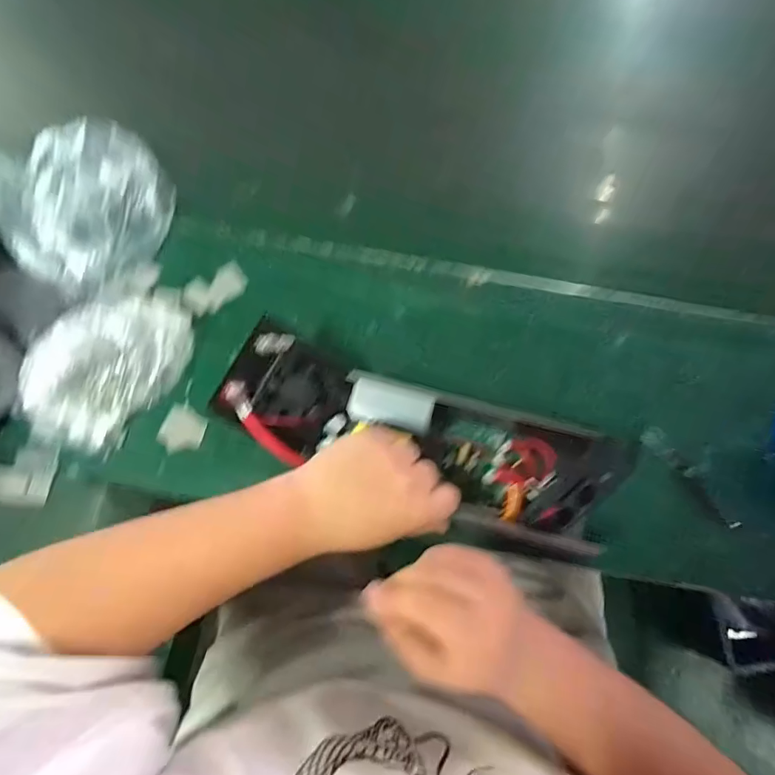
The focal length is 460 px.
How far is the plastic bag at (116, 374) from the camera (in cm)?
43.4
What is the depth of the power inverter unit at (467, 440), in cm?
39.7
